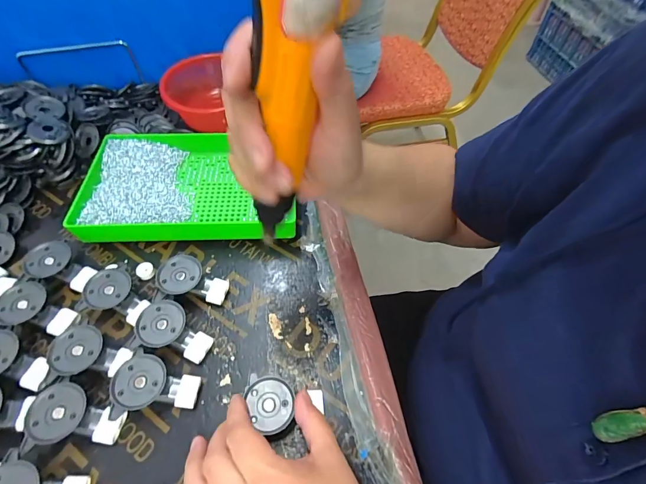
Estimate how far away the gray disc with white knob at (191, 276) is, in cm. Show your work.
Edge pixels: (156, 270), (229, 286)
Actual span: about 7.7 cm
Apparent span = sqrt((229 - 156)^2 + (286 - 270)^2) = 75 px
Focal length: about 350 px
Distance from the camera = focal length * actual span / apparent span = 350 * 7.7 / 75 = 35.9 cm
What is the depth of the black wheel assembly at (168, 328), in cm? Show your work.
Edge pixels: (137, 316), (213, 343)
Actual span: about 7.6 cm
Apparent span = sqrt((213 - 137)^2 + (343 - 316)^2) = 81 px
Distance from the camera = focal length * actual span / apparent span = 350 * 7.6 / 81 = 32.8 cm
